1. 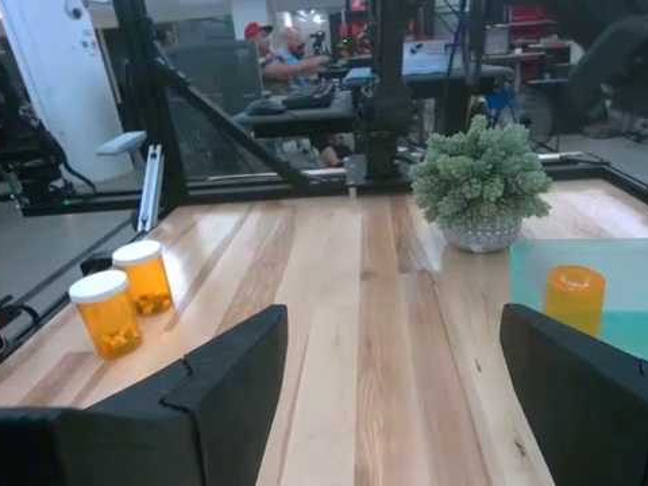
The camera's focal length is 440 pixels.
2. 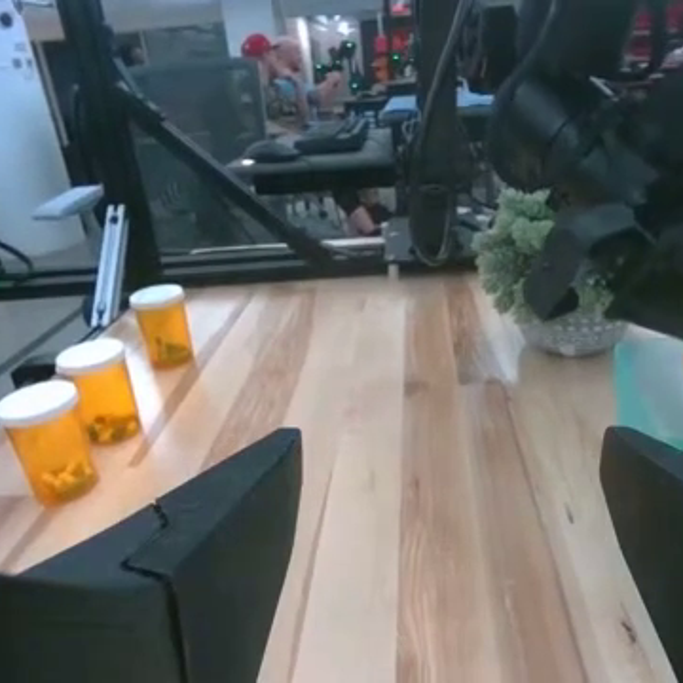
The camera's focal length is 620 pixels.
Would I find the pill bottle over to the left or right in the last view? Left.
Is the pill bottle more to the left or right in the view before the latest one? Left.
